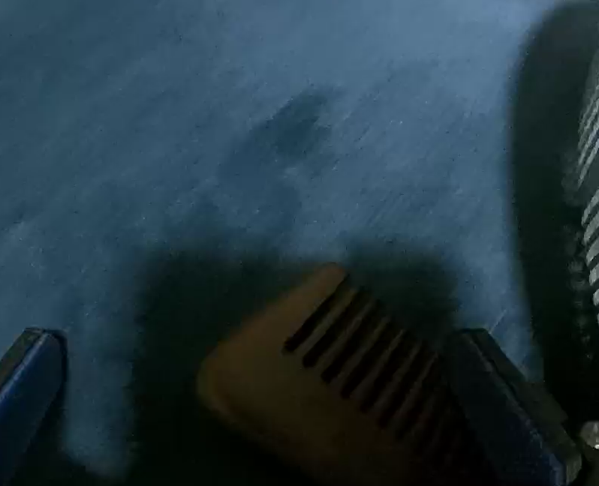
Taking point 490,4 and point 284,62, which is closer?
point 284,62

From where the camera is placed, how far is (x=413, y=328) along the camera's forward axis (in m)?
0.126

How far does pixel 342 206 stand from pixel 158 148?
0.199 ft

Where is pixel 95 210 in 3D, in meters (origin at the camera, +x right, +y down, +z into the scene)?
(-0.062, -0.010, 0.131)

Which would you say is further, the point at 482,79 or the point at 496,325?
the point at 482,79

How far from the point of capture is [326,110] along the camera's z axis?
0.483 ft

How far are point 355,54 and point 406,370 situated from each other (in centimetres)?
10.9

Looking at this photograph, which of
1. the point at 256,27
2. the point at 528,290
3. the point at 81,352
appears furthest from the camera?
the point at 256,27

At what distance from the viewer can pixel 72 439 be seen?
109 millimetres

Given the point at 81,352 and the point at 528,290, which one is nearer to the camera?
the point at 81,352

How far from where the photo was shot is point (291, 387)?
109 millimetres

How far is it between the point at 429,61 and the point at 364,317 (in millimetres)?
99

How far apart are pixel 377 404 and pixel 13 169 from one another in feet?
0.444

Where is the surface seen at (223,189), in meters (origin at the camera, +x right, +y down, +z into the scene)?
(-0.023, -0.016, 0.136)

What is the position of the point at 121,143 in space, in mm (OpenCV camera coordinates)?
(-57, -32, 139)

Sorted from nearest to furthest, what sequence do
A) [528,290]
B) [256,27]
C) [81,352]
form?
[81,352] → [528,290] → [256,27]

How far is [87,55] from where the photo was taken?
0.151 meters

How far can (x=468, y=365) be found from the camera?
0.105m

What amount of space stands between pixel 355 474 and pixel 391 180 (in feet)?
0.281

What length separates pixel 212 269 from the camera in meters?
0.128

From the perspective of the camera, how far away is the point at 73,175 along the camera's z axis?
0.440ft

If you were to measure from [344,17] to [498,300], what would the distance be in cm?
11.7

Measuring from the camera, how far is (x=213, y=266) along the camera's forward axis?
0.420 ft
